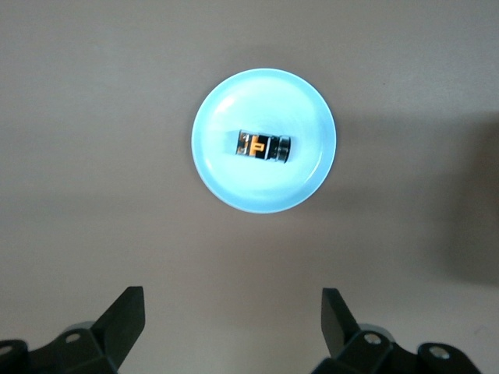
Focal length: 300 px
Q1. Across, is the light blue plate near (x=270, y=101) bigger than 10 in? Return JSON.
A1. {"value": false}

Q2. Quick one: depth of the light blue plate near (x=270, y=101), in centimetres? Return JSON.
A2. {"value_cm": 38.7}

